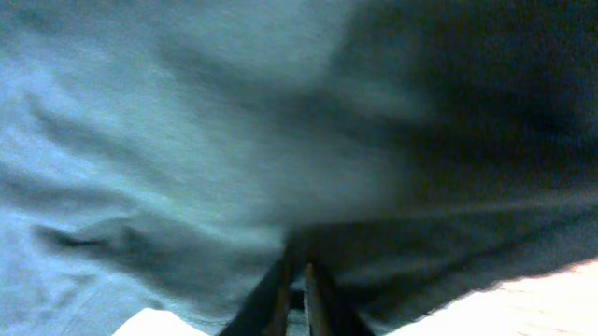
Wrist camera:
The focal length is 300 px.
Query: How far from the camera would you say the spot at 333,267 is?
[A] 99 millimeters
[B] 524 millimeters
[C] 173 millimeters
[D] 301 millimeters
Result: [A]
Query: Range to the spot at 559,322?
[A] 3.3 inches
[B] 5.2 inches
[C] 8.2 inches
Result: [A]
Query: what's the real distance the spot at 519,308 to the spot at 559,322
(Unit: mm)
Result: 9 millimeters
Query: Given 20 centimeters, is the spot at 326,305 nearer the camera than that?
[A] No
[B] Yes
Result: [B]
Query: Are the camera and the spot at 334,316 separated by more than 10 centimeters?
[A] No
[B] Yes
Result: [A]
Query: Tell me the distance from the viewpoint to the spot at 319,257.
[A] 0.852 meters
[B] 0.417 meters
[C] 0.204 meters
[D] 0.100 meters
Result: [D]
